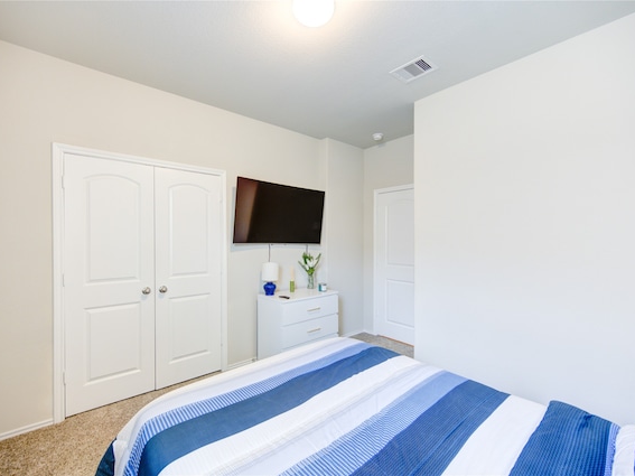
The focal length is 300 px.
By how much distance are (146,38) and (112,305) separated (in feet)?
6.46

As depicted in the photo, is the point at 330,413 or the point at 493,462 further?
the point at 330,413

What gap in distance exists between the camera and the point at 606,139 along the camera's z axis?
6.30 feet

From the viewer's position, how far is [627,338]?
1.84 meters

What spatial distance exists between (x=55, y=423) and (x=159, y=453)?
6.09ft

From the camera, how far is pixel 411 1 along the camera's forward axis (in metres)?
1.70

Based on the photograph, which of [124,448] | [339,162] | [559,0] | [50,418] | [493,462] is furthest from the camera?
[339,162]

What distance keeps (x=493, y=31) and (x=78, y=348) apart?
3.64m

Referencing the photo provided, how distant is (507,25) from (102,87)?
293 centimetres

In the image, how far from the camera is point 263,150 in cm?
336

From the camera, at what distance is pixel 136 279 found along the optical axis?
8.10 feet

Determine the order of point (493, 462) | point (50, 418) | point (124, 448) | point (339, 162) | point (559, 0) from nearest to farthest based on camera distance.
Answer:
point (493, 462) < point (124, 448) < point (559, 0) < point (50, 418) < point (339, 162)

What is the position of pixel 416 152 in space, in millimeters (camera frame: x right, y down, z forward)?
(925, -803, 2868)

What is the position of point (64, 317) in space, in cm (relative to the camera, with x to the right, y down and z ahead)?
(-186, 58, 214)

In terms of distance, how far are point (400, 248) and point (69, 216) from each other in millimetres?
3425

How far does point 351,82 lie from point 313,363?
2.19 m

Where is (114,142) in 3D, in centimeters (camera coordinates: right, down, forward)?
(-165, -78, 238)

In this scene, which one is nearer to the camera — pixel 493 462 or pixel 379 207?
pixel 493 462

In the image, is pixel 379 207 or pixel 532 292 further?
pixel 379 207

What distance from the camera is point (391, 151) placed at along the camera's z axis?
4018 millimetres

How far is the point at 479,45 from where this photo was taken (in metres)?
2.09

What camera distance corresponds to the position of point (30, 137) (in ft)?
6.68

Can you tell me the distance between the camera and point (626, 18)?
1852 mm
